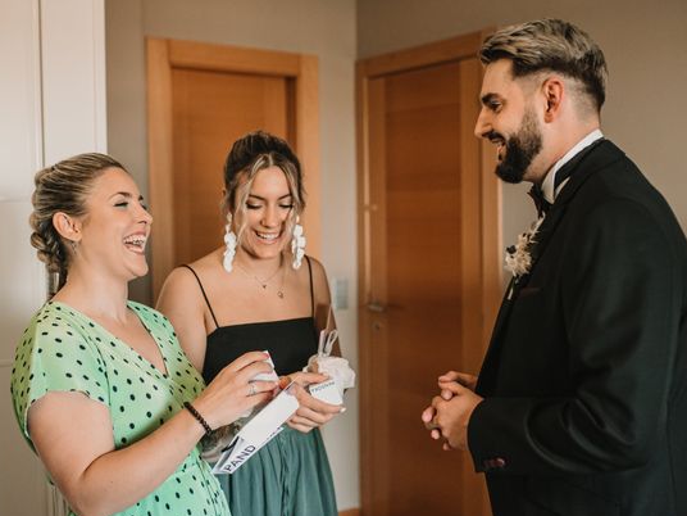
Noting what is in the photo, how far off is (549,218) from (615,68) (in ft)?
5.09

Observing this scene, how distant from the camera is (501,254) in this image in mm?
3434

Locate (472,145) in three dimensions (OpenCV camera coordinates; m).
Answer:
(0.55, -0.48, 3.54)

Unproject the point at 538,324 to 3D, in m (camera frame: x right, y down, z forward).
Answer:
(0.37, 0.12, 1.57)

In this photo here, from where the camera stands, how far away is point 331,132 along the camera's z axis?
409cm

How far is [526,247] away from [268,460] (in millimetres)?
962

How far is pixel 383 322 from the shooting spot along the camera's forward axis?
4.11m

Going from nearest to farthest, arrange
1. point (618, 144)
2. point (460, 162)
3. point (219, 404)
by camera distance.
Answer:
point (219, 404), point (618, 144), point (460, 162)

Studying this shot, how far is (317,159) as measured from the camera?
401cm

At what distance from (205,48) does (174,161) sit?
52cm

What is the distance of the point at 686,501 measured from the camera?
1546 mm

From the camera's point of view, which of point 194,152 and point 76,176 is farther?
point 194,152

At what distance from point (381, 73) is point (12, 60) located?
2002mm

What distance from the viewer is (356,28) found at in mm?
4159

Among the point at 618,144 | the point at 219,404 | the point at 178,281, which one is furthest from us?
the point at 618,144

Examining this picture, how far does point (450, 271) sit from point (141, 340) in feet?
7.19

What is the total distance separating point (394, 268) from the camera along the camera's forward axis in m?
4.05

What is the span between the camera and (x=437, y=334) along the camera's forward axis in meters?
3.80

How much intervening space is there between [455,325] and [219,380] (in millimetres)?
2255

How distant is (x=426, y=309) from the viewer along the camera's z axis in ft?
12.7

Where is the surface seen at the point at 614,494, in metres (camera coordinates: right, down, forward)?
(0.49, 0.43, 1.50)

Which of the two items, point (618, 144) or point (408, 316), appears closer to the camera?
point (618, 144)

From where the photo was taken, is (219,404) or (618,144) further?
(618,144)
